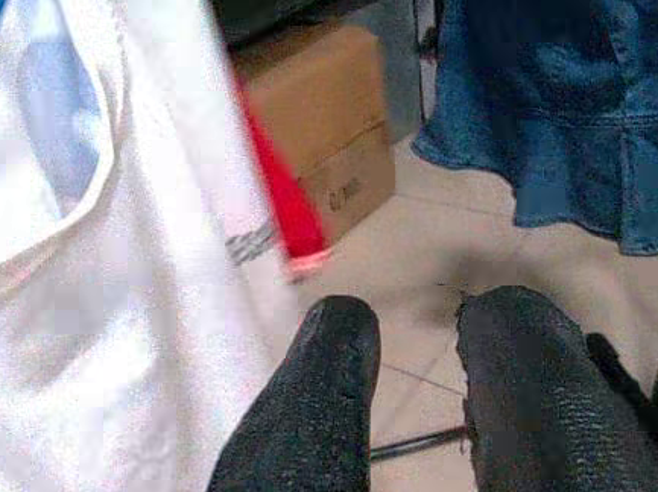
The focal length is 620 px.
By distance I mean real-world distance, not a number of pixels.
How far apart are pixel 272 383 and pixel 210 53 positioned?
240 mm

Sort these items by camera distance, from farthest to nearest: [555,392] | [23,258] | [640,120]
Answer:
1. [640,120]
2. [23,258]
3. [555,392]

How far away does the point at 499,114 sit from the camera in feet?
2.050

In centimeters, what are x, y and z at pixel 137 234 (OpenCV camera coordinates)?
(-7.9, -0.5, 25.9)

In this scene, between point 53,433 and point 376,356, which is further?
point 53,433

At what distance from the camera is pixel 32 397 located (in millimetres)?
231

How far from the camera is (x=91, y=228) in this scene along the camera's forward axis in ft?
0.789

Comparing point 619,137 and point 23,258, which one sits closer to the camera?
point 23,258

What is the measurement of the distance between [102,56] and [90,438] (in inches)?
5.93

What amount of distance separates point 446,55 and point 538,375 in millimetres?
630

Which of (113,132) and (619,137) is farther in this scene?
(619,137)

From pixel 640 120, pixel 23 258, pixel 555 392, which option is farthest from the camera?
pixel 640 120

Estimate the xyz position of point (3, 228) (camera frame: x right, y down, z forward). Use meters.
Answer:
(-0.112, -0.006, 0.220)

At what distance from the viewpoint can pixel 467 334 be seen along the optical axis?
3.74 inches

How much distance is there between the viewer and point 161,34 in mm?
273

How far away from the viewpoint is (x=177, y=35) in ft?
0.906

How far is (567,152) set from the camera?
56.3 centimetres

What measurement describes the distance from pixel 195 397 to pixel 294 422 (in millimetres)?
228

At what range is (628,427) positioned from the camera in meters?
0.061

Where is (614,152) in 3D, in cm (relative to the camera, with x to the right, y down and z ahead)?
(24.7, -8.1, 51.4)

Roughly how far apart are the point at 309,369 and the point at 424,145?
2.118 feet

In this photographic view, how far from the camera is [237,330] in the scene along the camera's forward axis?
11.38 inches

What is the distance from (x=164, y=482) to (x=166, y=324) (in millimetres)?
70
